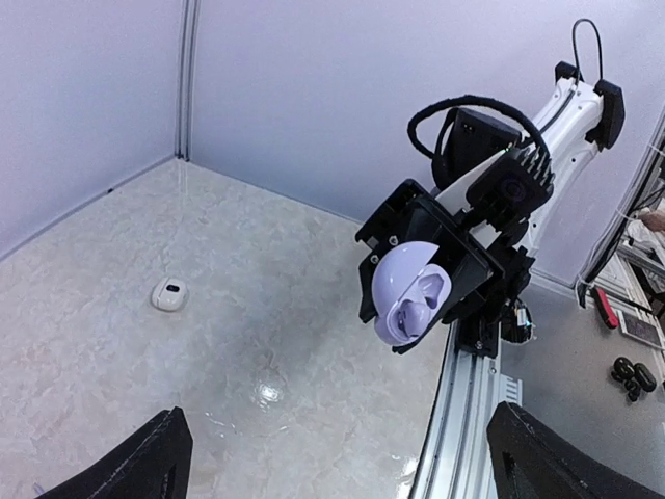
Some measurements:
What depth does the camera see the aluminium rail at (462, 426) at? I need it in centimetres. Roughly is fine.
approximately 41 centimetres
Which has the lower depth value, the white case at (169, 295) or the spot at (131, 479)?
the spot at (131, 479)
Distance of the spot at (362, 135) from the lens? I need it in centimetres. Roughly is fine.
approximately 73 centimetres
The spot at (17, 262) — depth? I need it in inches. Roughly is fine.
approximately 18 inches
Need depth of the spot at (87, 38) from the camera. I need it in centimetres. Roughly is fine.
approximately 49 centimetres
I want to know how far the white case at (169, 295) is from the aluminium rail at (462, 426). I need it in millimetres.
approximately 420 millimetres
